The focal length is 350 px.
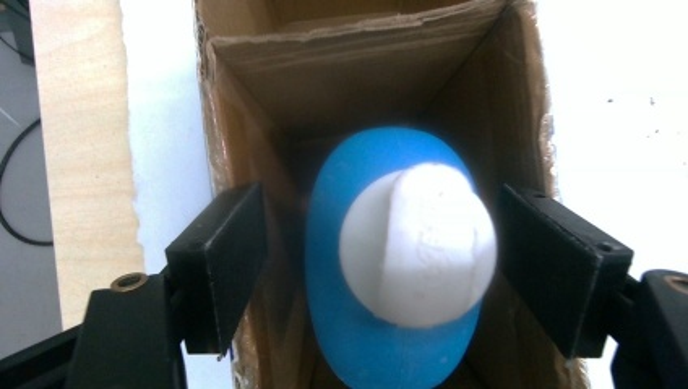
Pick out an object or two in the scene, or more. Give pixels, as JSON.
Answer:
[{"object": "white rounded cap", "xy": [419, 243]}]

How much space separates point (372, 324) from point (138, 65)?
29.2 cm

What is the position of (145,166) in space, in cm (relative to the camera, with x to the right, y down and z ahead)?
(-15.5, -2.2, 27.3)

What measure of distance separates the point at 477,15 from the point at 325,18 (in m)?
0.188

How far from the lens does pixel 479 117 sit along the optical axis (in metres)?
0.138

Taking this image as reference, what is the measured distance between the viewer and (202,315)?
6.7 centimetres

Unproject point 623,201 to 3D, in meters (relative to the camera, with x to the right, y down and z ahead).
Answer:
(0.211, 0.005, 0.263)

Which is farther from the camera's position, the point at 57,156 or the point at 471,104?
the point at 57,156

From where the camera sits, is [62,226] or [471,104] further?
[62,226]

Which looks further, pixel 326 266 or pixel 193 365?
pixel 193 365

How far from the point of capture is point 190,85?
0.275 meters

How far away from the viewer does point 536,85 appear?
0.102m

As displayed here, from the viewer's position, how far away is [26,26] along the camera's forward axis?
36.21 inches

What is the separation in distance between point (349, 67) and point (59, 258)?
292 millimetres

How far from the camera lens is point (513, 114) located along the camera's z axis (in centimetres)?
11.4

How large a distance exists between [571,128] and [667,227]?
102 mm

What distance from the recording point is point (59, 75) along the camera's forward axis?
0.944 ft

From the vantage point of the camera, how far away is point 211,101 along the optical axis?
10.0 cm
